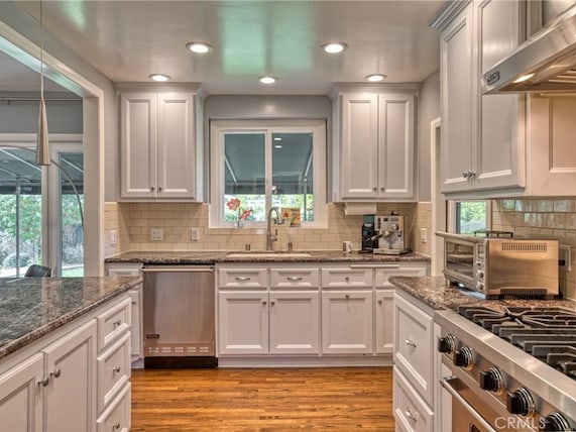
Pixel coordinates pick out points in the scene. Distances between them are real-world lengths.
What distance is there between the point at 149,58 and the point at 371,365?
2.98 metres

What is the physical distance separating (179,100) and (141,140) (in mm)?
481

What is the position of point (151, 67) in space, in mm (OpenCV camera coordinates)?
(-1049, -1145, 3131)

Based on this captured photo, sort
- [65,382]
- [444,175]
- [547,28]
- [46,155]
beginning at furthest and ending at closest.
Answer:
[444,175] > [46,155] > [65,382] > [547,28]

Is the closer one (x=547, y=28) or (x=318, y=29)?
(x=547, y=28)

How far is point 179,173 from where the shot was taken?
140 inches

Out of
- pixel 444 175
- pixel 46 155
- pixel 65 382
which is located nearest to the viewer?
pixel 65 382

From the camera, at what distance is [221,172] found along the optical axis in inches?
161

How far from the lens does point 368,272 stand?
11.1 ft

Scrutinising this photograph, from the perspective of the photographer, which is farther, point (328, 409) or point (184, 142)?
point (184, 142)

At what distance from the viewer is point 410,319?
6.77 ft

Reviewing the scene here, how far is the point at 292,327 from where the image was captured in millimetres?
3376

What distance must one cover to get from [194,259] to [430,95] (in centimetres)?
236

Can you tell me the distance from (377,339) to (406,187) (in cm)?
133

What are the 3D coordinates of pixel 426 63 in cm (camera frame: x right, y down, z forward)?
(104, -115, 313)

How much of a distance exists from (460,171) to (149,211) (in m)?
2.83

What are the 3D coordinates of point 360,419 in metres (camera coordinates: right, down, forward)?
(0.45, 1.27, 2.59)

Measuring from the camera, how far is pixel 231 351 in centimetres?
336

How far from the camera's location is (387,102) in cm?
365

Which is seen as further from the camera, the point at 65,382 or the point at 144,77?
the point at 144,77

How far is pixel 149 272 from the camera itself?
3314mm

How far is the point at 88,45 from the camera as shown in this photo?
8.89 ft

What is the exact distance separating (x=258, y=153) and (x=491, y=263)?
8.98 feet
